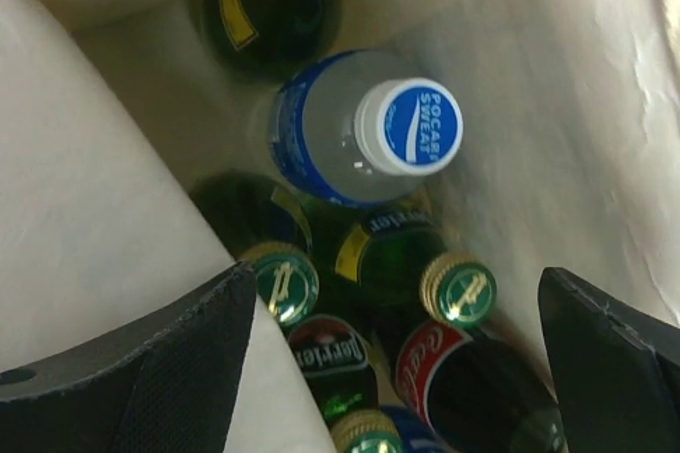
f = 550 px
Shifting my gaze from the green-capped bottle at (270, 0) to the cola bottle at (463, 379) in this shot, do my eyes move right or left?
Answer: right
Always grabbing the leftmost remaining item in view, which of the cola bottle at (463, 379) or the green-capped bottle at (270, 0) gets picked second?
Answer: the cola bottle
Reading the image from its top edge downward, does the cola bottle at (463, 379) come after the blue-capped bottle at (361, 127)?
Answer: yes
